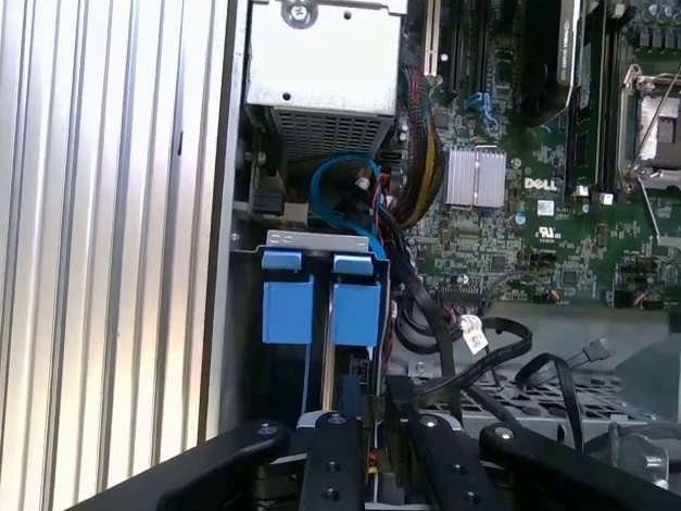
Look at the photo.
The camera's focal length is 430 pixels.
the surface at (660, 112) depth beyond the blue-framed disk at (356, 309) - 15.2 centimeters
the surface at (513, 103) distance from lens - 33.0 centimeters
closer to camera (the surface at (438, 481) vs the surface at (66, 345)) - The surface at (438, 481)
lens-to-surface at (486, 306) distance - 32.5 centimeters
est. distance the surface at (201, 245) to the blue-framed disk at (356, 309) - 20.5 centimeters
